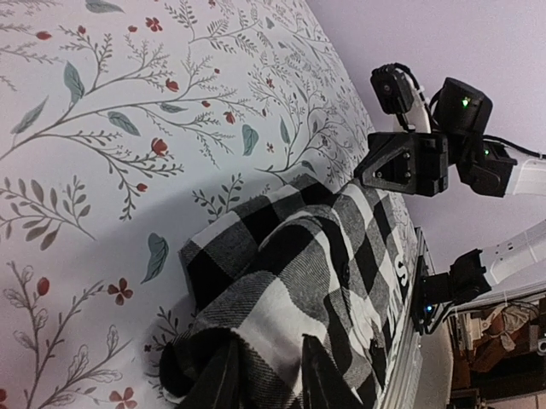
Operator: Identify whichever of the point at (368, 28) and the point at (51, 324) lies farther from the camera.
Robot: The point at (368, 28).
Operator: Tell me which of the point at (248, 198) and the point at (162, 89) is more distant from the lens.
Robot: The point at (248, 198).
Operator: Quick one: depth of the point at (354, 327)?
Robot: ~17.0 centimetres.
